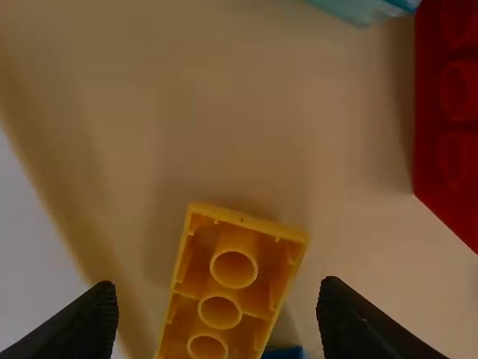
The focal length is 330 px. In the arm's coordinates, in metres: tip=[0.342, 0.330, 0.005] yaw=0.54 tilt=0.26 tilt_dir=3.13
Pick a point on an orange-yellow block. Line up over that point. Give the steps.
Orange-yellow block: at (231, 290)
Where the gripper would land: (218, 297)
Gap right in the image ≈ 0.004 m
Gap up in the image ≈ 0.001 m
Image right, in the arm's axes = (cos(yaw), sin(yaw)) = (cos(0.54), sin(0.54)) = (0.858, 0.514)
Image up, in the arm's axes = (-sin(yaw), cos(yaw)) = (-0.514, 0.858)
Move = gap right × image right + gap up × image up = 0.004 × (0.858, 0.514) + 0.001 × (-0.514, 0.858) = (0.003, 0.003) m
New position = tip + move = (0.342, 0.330) + (0.003, 0.003) = (0.345, 0.333) m
Length of the move = √(0.003² + 0.003²) = 0.004 m
Lined up before moving (within 0.02 m)? 0.004 < 0.02, so yes
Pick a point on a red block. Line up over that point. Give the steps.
Red block: at (453, 134)
Where the gripper would land: (218, 297)
Gap right in the image ≈ 0.055 m
Gap up in the image ≈ 0.049 m
Image right, in the arm's axes = (cos(yaw), sin(yaw)) = (cos(0.54), sin(0.54)) = (0.858, 0.514)
Image up, in the arm's axes = (-sin(yaw), cos(yaw)) = (-0.514, 0.858)
Move = gap right × image right + gap up × image up = 0.055 × (0.858, 0.514) + 0.049 × (-0.514, 0.858) = (0.022, 0.070) m
New position = tip + move = (0.342, 0.330) + (0.022, 0.070) = (0.364, 0.400) m
Length of the move = √(0.022² + 0.070²) = 0.073 m
Lined up before moving (within 0.02 m)? 0.073 ≥ 0.02, so no
